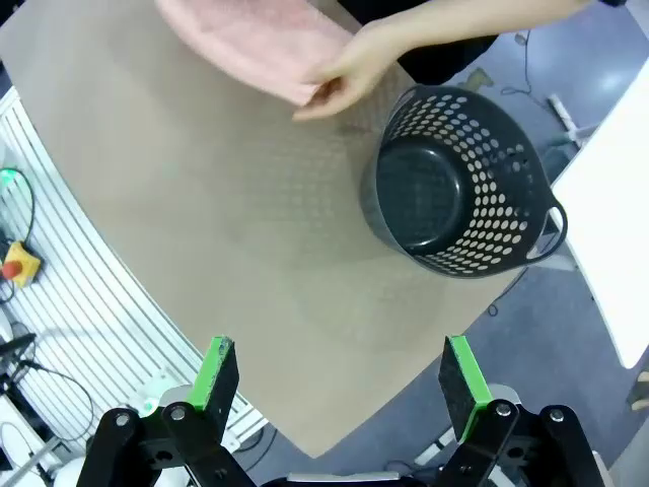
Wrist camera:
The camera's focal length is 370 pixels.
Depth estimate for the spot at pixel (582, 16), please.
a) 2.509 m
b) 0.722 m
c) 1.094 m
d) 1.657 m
d
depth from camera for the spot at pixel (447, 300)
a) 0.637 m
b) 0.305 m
a
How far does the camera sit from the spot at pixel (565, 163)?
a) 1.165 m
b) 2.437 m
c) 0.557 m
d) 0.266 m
a
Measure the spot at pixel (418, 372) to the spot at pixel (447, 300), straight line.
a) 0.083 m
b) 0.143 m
b
